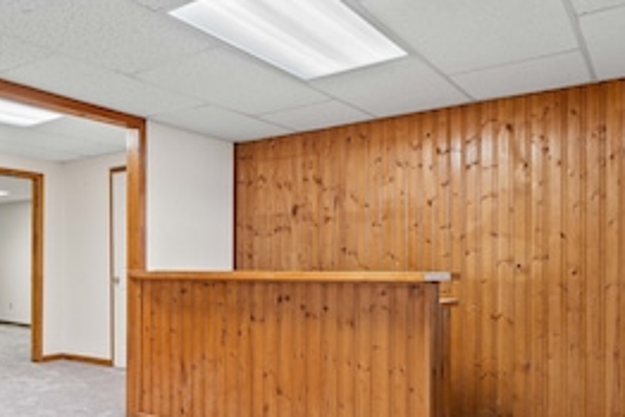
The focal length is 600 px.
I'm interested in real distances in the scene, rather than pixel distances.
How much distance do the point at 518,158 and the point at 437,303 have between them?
154cm

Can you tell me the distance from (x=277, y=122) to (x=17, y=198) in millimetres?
6609

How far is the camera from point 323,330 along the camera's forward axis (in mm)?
3358

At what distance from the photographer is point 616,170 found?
4.09m

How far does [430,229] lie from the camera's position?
14.9 ft

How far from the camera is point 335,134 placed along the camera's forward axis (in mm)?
4987

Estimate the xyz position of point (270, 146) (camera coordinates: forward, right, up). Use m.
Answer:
(5.27, -0.41, 0.51)

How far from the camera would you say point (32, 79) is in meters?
3.25

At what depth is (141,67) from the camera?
10.6 ft

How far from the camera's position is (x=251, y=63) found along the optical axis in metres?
3.34

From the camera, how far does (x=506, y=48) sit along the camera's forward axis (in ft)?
11.3

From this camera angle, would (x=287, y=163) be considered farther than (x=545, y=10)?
Yes

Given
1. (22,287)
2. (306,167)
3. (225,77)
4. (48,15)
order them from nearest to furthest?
(48,15), (225,77), (306,167), (22,287)

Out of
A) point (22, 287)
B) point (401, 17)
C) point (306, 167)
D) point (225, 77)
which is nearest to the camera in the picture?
point (401, 17)

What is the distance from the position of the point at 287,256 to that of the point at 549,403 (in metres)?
2.10

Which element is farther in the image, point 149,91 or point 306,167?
point 306,167

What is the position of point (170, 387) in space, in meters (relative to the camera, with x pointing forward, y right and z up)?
(3.83, -0.95, -1.20)

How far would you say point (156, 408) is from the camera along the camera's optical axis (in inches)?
152

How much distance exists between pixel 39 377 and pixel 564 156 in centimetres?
454

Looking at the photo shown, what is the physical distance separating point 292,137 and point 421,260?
57.9 inches

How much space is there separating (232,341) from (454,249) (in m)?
1.70

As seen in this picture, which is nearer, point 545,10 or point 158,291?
point 545,10

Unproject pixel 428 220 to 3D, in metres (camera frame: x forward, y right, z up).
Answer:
(4.57, 0.73, -0.11)
